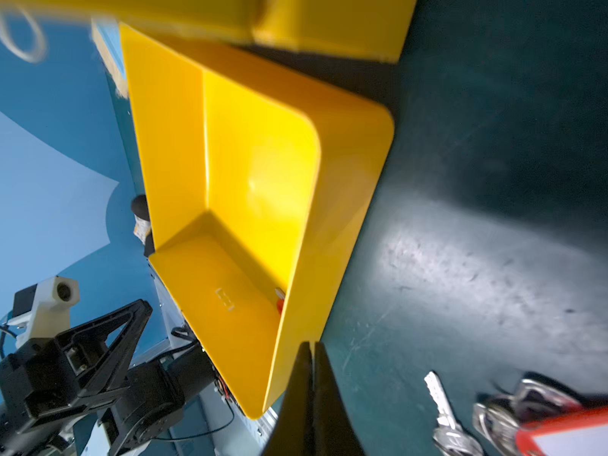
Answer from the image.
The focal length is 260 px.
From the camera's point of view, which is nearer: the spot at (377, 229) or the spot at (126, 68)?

spot at (377, 229)

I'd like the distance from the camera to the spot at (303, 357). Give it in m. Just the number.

0.089

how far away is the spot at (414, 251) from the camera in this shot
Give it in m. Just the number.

0.135

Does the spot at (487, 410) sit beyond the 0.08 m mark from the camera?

Yes

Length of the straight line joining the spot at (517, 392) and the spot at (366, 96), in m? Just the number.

0.149

